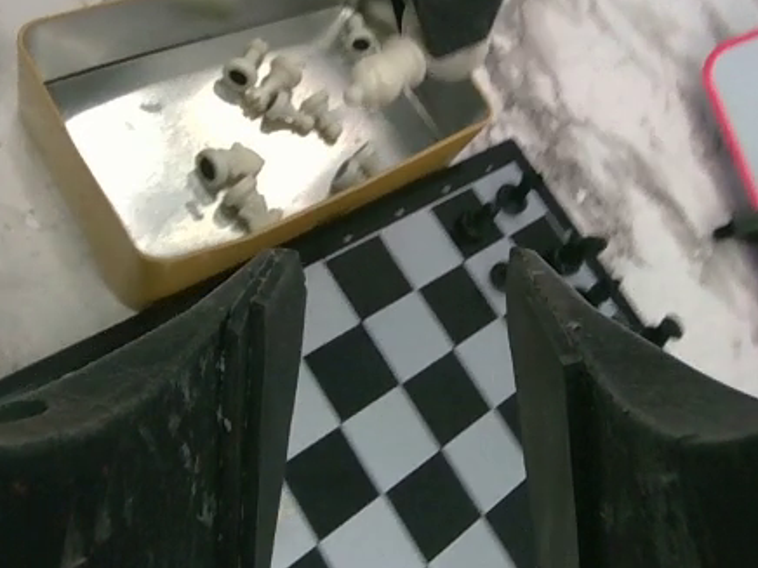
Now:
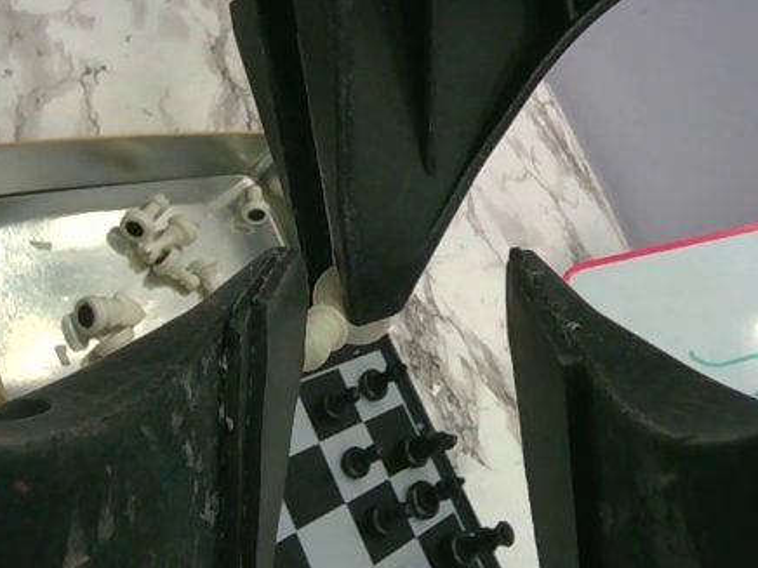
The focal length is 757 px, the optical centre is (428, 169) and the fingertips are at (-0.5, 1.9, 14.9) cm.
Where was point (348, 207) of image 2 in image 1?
out of view
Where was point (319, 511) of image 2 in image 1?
[474, 326]
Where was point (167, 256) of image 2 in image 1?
[277, 99]
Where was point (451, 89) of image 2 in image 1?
out of view
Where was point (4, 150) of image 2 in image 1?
[86, 15]
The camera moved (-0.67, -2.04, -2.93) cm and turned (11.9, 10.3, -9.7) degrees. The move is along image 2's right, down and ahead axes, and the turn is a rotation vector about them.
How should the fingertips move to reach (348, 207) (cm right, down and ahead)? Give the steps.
Same point in image 1: out of view, so can't triangulate
Estimated depth ≈ 15.5 cm
Right of the camera = (x - centre x) * depth / focal length = (348 - 428) * 15.5 / 757 = -1.6 cm
Down from the camera = (y - centre y) * depth / focal length = (207 - 169) * 15.5 / 757 = 0.8 cm
Offset = (right, down, depth) - fingertips = (-1.6, 0.8, 15.5) - (-0.5, 1.9, 14.9) = (-1.1, -1.1, 0.6) cm
Between the fingers? maybe
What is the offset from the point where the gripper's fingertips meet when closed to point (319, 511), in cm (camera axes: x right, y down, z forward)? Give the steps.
Same point in image 1: (474, 326)
Lens distortion: small, but the shift is too small to rely on once the turn is undone
Estimated depth ≈ 35.4 cm
Right of the camera = (x - centre x) * depth / focal length = (319 - 428) * 35.4 / 757 = -5.1 cm
Down from the camera = (y - centre y) * depth / focal length = (511 - 169) * 35.4 / 757 = 16.0 cm
Offset = (right, down, depth) - fingertips = (-5.1, 16.0, 35.4) - (-0.5, 1.9, 14.9) = (-4.6, 14.1, 20.5) cm
Between the fingers? no
